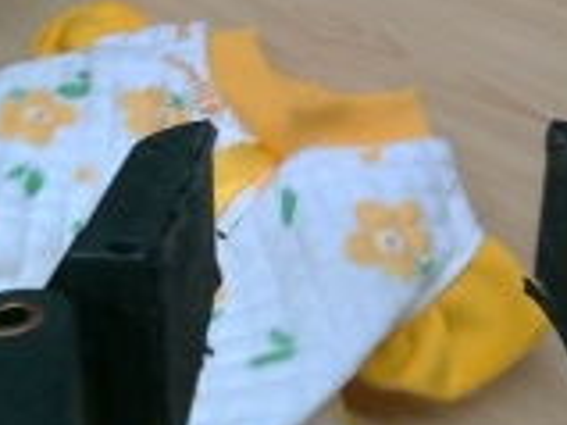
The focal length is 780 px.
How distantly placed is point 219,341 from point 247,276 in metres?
0.024

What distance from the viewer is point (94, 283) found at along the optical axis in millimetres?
72

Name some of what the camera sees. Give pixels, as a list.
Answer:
- garment (98, 187)

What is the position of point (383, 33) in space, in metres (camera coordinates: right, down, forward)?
(0.048, -0.085, 0.361)

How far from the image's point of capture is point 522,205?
29.6 centimetres

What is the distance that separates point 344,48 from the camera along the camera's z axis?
35.4 centimetres

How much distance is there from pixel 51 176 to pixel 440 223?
5.18 inches

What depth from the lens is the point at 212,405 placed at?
0.689 ft

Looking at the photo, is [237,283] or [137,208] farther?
[237,283]

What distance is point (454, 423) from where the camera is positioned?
24.3 cm

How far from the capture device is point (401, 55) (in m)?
0.351

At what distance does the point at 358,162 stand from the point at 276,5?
146mm

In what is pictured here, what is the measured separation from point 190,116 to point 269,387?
4.80 inches

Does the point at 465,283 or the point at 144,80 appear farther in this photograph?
the point at 144,80

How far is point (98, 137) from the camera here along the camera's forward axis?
0.921 feet

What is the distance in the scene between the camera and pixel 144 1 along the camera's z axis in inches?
14.81

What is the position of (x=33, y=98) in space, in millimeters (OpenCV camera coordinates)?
(-93, -43, 289)

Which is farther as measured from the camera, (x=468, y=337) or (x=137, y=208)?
(x=468, y=337)
